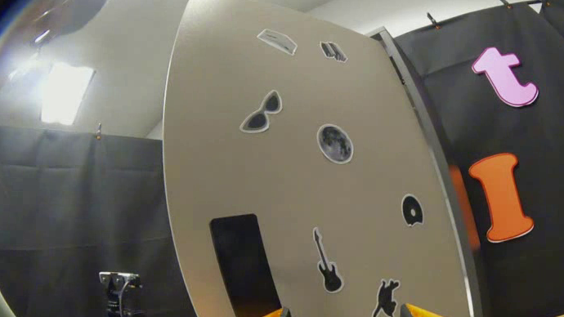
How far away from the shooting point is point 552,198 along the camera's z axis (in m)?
0.439

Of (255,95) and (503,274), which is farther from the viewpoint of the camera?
(503,274)

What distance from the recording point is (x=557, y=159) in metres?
0.447

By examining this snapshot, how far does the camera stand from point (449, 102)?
71.9cm

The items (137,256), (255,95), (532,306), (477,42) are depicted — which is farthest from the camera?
(137,256)

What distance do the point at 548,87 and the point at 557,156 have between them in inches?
10.78

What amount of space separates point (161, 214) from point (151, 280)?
13.23 inches

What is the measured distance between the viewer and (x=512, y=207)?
525mm

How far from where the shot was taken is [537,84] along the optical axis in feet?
1.681

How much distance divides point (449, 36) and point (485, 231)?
82.4 cm

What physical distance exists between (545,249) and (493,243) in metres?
0.188

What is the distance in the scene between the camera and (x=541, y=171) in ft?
1.576

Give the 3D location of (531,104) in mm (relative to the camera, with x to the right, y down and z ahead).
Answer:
(757, -240, 525)

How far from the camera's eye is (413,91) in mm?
369

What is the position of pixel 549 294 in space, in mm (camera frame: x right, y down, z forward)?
(788, 448, 356)

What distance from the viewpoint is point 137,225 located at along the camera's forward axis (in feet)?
3.305

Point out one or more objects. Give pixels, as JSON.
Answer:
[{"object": "door", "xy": [304, 218]}]
